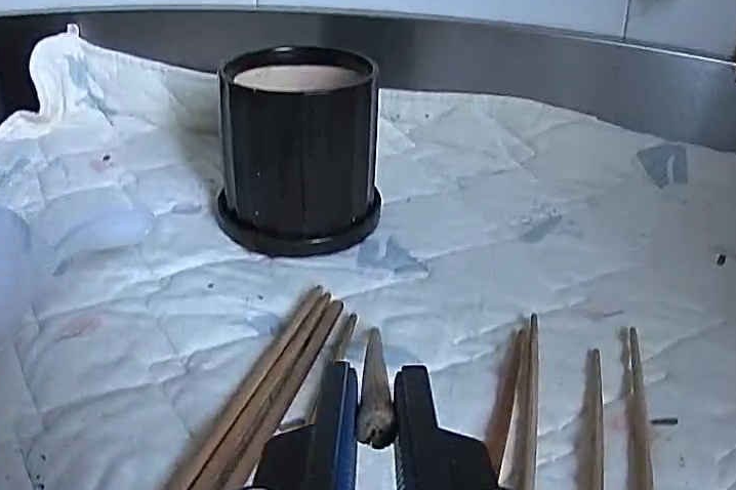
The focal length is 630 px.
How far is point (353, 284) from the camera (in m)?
0.381
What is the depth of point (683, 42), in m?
0.505
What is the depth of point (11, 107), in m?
0.588
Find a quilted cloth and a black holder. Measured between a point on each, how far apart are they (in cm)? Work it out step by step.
Quilted cloth: pixel (725, 327), depth ≈ 34.2 cm
Black holder: pixel (299, 146), depth ≈ 37.4 cm
Difference in the image plane ≈ 28.5 cm
Depth difference = 37.4 - 34.2 = 3.2 cm
Distance = √(difference in the image plane² + depth difference²) = √(28.5² + 3.2²) = 28.7 cm
